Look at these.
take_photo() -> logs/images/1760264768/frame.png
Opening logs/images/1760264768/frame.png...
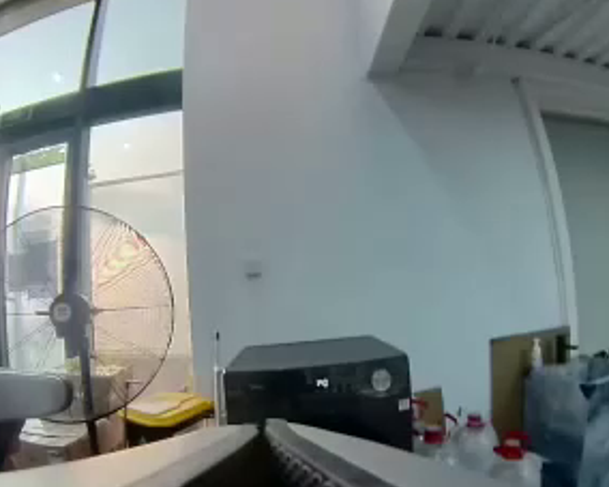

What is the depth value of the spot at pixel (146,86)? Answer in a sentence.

I'd estimate 2.19 metres.

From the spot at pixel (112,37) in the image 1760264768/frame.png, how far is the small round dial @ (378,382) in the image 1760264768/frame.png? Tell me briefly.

approx 3.29 metres

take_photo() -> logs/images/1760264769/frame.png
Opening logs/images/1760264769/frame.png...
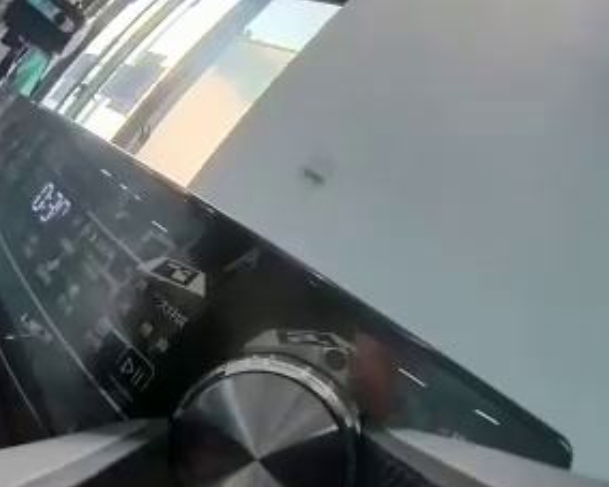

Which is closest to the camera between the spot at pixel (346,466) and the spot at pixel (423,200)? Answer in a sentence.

I'd say the spot at pixel (346,466).

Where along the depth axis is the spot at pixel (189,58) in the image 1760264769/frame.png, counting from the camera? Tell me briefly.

1.91 metres, roughly.

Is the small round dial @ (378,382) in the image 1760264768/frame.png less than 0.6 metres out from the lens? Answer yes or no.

no

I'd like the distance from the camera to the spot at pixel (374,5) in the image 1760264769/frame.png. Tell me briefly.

1.27 metres from the camera.

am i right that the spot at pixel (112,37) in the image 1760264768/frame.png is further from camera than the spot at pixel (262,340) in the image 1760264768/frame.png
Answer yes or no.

yes

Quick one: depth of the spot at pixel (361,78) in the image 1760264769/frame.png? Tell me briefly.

1.14 metres.

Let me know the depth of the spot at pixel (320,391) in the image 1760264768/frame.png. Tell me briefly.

Around 0.94 metres.

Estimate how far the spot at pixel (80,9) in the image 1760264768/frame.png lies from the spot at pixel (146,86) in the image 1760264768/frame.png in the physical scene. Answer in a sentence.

That's roughly 1.50 metres.

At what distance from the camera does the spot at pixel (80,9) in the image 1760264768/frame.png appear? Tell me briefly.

Estimated at 2.38 metres.

